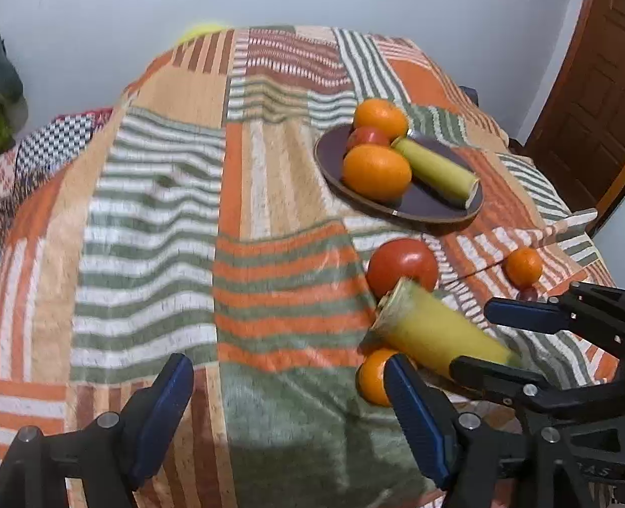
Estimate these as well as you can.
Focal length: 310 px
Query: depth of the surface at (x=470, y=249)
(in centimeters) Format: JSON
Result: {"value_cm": 25.9}
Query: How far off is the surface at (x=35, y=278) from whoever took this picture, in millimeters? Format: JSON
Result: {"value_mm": 158}
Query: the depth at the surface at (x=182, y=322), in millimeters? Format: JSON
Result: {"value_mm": 168}
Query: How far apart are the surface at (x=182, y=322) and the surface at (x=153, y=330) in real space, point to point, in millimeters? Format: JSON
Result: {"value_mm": 26}
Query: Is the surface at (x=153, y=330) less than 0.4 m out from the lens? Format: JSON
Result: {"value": true}
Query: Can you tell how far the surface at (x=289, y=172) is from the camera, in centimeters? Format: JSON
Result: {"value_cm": 29.7}
